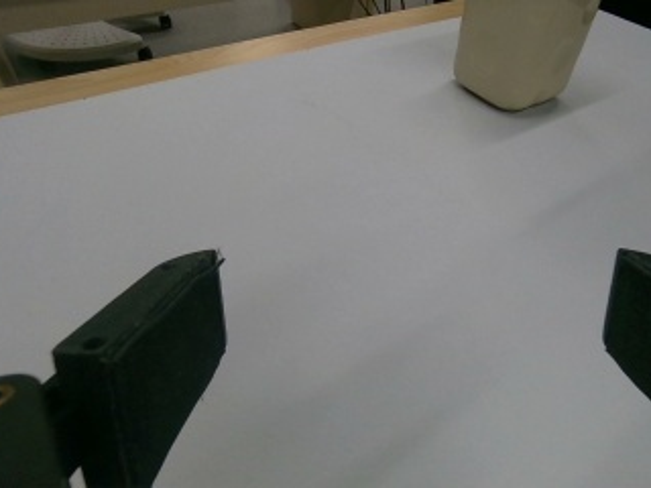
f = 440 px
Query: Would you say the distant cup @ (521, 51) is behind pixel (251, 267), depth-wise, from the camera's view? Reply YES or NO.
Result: YES
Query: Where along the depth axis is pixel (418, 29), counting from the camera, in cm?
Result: 48.1 centimeters
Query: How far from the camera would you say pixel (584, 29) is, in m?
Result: 0.321 meters
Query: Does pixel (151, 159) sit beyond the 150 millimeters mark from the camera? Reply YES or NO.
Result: YES
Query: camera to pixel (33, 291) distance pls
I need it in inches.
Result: 9.3 inches
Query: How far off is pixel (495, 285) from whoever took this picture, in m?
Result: 0.231 meters
